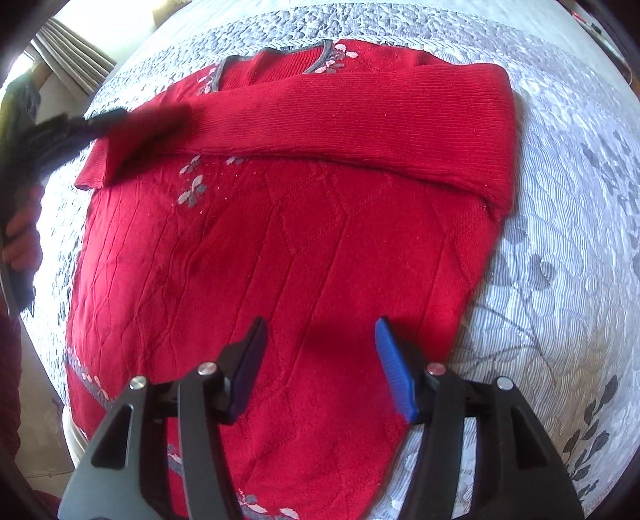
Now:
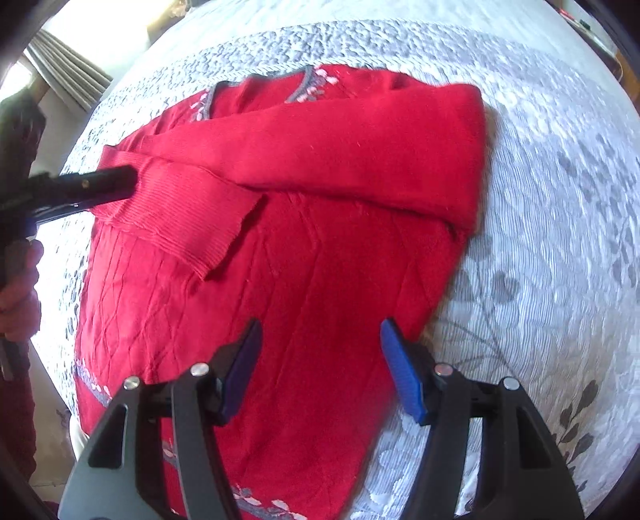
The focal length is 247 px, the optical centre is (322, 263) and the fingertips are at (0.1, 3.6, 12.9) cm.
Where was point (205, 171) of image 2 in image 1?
[214, 140]
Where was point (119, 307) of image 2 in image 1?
[112, 290]
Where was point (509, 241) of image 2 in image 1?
[543, 224]
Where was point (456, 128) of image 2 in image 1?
[486, 104]
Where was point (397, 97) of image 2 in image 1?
[422, 71]
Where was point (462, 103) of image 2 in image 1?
[489, 80]
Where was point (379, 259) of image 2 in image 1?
[413, 236]
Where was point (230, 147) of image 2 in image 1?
[242, 116]
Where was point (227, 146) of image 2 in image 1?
[238, 115]
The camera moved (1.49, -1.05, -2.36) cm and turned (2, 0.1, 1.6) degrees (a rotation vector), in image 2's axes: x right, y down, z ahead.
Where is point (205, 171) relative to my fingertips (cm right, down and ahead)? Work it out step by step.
Match in image 1: (214, 140)
Lens distortion: too large to triangulate
Depth ≈ 22.3 cm
Right of the camera ≈ -12.2 cm
Down from the camera ≈ -9.7 cm
From the fingertips = (right, down, depth) - fingertips = (-12.2, -9.7, 22.3) - (0.1, 3.6, 12.9) = (-12.3, -13.3, 9.4) cm
Between the fingers? no
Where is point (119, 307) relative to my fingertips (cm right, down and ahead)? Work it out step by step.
Match in image 1: (112, 290)
Lens distortion: too large to triangulate
Depth ≈ 21.2 cm
Right of the camera ≈ -23.7 cm
Down from the camera ≈ 5.1 cm
From the fingertips = (right, down, depth) - fingertips = (-23.7, 5.1, 21.2) - (0.1, 3.6, 12.9) = (-23.8, 1.5, 8.3) cm
Between the fingers? no
